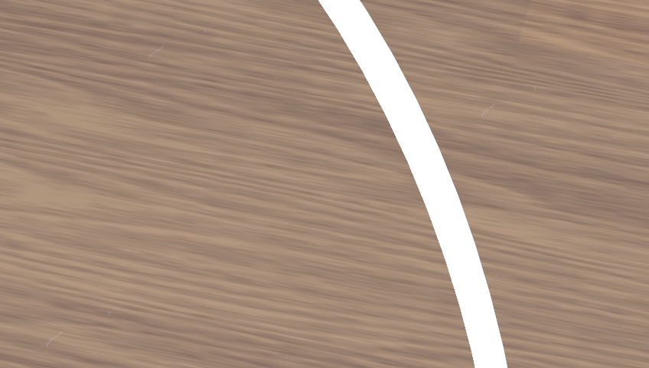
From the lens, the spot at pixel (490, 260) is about 6.1 feet away.
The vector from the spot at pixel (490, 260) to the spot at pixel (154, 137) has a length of 1.2 feet.
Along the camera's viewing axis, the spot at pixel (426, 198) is 1.7 feet out.
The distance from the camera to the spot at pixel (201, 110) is 6.4 feet.
